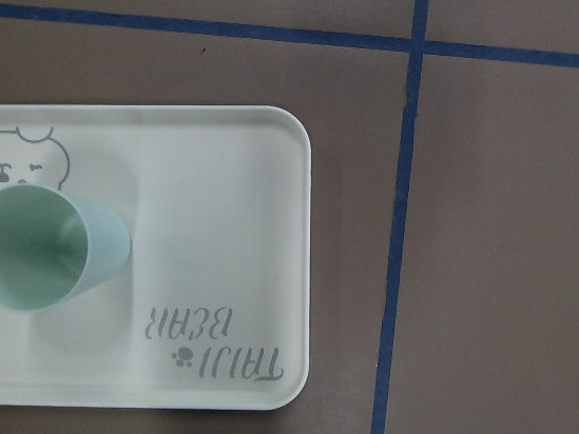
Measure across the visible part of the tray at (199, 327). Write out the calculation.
Actual span ≈ 22.3 cm
Opposite edges: (148, 106), (148, 407)
Span in pixels = 407 - 106 = 301 px
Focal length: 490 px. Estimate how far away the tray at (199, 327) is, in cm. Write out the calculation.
Depth = focal length × actual span / span in pixels = 490 × 22.3 / 301 = 36.3 cm
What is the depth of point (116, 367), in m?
0.37
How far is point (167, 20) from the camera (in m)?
0.36
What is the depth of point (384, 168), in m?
0.36
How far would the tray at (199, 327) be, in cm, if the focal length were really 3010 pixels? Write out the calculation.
Depth = focal length × actual span / span in pixels = 3010 × 22.3 / 301 = 223.0 cm
